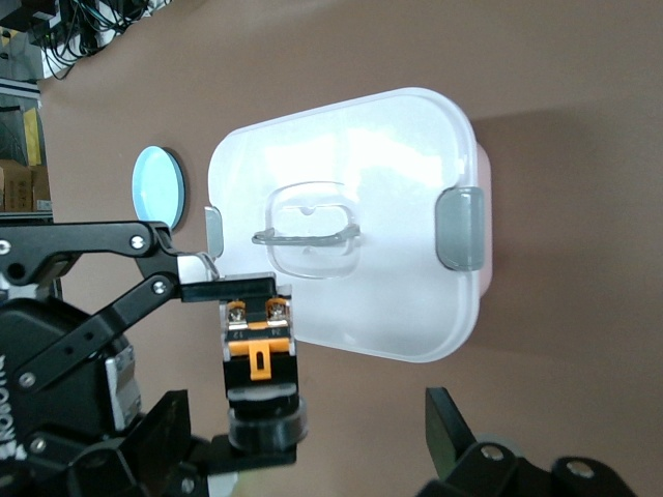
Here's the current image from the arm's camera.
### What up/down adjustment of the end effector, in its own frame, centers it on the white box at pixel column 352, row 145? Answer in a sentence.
The white box at pixel column 352, row 145 is 13 cm up.

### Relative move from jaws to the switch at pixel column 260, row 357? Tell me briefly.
Should be 2 cm left, 0 cm up and 3 cm forward.

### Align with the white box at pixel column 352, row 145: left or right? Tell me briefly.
Easy: right.

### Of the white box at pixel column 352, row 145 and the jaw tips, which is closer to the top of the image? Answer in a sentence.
The white box at pixel column 352, row 145 is closer to the top edge than the jaw tips.

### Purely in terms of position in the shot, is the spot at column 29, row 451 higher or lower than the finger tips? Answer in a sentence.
In the shot, the spot at column 29, row 451 appears lower than the finger tips.

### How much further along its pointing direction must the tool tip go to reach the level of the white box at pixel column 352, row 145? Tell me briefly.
22 cm ahead.

